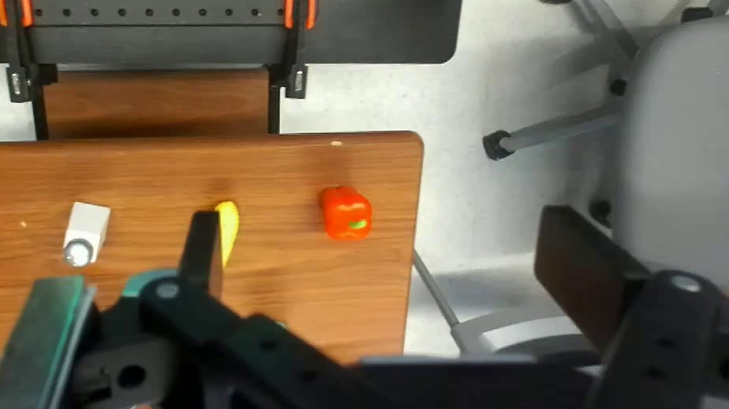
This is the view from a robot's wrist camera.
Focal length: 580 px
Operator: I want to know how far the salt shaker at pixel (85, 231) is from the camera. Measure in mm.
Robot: 518 mm from the camera.
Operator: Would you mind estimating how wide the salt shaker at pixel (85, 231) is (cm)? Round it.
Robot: 4 cm or so.
